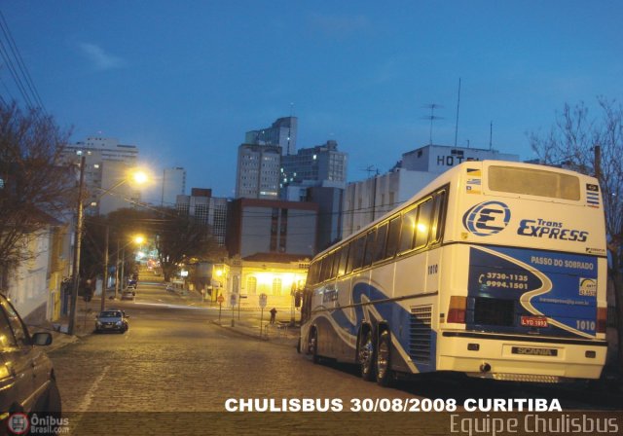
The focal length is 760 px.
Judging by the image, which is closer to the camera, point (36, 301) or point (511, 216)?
point (511, 216)

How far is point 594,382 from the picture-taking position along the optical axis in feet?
49.5

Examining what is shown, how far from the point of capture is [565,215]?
12352 millimetres

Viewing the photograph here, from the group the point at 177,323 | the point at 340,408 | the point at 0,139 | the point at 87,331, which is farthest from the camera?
the point at 177,323

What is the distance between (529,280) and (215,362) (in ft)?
36.6

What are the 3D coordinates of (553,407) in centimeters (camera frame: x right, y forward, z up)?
(417, 1318, -326)

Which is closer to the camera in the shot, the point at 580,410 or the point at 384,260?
the point at 580,410

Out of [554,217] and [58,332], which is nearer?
[554,217]

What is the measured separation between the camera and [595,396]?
51.7ft

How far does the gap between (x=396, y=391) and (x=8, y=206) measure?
15345mm

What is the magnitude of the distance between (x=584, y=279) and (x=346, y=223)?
50051mm

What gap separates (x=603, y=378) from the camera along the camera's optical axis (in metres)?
18.2

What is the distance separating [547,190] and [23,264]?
33719 millimetres

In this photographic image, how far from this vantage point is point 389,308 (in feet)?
49.5

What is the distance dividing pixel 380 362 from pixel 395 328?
58.4 inches

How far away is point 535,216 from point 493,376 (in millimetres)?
2612

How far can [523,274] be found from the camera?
12039 millimetres

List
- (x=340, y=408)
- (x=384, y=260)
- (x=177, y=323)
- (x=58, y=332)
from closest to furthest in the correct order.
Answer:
(x=340, y=408) → (x=384, y=260) → (x=58, y=332) → (x=177, y=323)

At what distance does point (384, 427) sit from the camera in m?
9.98

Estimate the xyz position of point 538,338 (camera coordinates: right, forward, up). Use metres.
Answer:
(3.56, 11.98, -1.88)

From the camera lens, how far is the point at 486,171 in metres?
12.2

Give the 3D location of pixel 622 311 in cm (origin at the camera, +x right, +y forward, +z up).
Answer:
(767, 1886, -232)

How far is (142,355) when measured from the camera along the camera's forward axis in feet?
76.0
